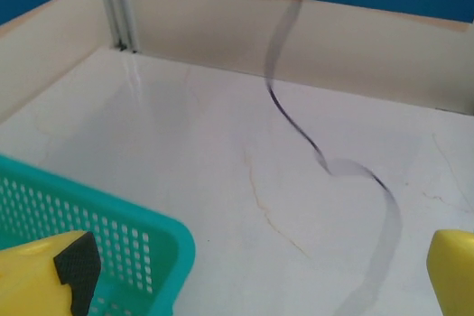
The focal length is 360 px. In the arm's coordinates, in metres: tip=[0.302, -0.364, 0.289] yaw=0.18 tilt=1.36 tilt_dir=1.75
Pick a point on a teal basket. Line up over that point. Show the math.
Teal basket: at (20, 203)
Spot straight below the gripper: below the image
Offset right in the image ~ -0.235 m
Offset up in the image ~ 0.168 m
Image right, in the arm's axes = (cos(yaw), sin(yaw)) = (cos(0.18), sin(0.18)) = (0.984, 0.179)
Image up, in the arm's axes = (-sin(yaw), cos(yaw)) = (-0.179, 0.984)
Move = offset right * image right + offset up * image up = -0.235 * (0.984, 0.179) + 0.168 * (-0.179, 0.984) = (-0.261, 0.123) m
Goal = tip + move = (0.302, -0.364) + (-0.261, 0.123) = (0.041, -0.241) m
Length of the move = sqrt((-0.261)**2 + 0.123**2) = 0.289 m
Lined up before the move (within 0.02 m)? 0.289 >= 0.02, so no
